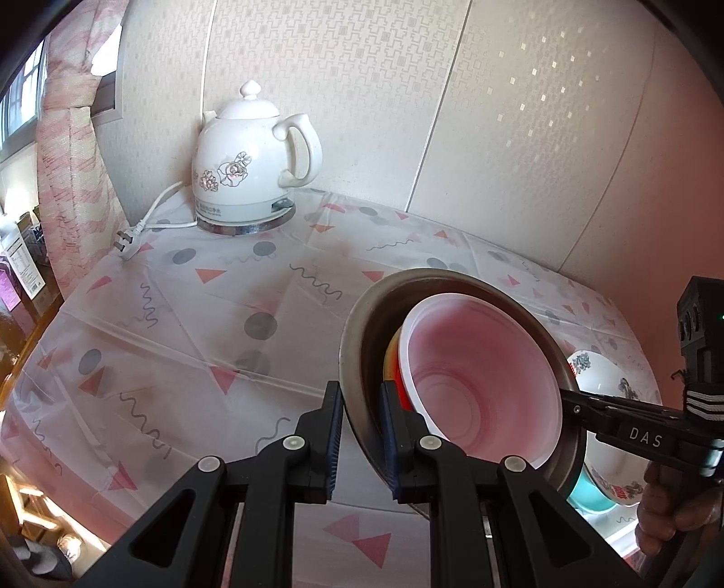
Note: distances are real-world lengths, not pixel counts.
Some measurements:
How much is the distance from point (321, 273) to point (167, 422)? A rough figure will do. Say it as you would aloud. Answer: Twenty-two centimetres
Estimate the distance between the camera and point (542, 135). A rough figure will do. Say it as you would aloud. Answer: Thirty-two centimetres
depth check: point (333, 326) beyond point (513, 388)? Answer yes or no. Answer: Yes
